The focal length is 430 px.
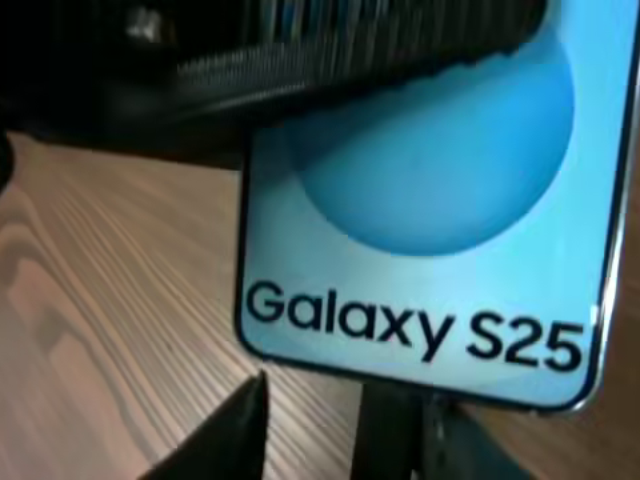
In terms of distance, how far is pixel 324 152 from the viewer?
82 millimetres

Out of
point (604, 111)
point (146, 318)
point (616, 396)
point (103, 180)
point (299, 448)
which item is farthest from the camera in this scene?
point (103, 180)

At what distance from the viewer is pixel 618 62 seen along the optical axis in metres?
0.064

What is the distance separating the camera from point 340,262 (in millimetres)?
84

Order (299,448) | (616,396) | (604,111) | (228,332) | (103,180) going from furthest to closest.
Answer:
(103,180)
(228,332)
(299,448)
(616,396)
(604,111)

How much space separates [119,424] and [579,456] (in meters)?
0.309

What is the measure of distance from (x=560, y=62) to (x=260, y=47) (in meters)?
0.048

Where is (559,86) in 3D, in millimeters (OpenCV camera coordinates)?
(39, -25, 67)

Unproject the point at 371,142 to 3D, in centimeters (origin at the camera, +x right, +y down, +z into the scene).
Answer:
(0.9, -1.8, 7.8)

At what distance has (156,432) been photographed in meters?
0.310

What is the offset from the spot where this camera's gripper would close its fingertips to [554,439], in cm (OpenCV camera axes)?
(9.6, 5.1, 8.5)

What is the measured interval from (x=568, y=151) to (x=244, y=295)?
2.62 inches

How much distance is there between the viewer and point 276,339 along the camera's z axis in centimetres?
9.0

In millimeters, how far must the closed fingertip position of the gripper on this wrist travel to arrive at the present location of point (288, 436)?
177

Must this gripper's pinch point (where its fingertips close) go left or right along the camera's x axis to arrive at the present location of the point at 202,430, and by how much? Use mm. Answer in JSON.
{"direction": "left", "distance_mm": 24}

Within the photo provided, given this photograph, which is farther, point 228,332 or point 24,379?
point 24,379

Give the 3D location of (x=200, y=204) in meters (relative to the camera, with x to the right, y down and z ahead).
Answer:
(-0.090, -0.027, 0.332)

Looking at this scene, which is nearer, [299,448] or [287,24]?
[287,24]

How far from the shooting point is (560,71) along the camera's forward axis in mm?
67

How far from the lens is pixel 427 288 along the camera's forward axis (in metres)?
0.079

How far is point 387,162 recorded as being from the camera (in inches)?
3.08

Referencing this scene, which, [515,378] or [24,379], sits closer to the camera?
[515,378]

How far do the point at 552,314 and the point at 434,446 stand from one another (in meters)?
0.031

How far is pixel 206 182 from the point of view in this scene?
33.4 centimetres

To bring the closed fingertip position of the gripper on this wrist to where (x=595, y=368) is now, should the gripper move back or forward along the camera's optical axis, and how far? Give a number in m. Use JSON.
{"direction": "back", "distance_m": 0.024}

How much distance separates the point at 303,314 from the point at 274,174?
0.029 m
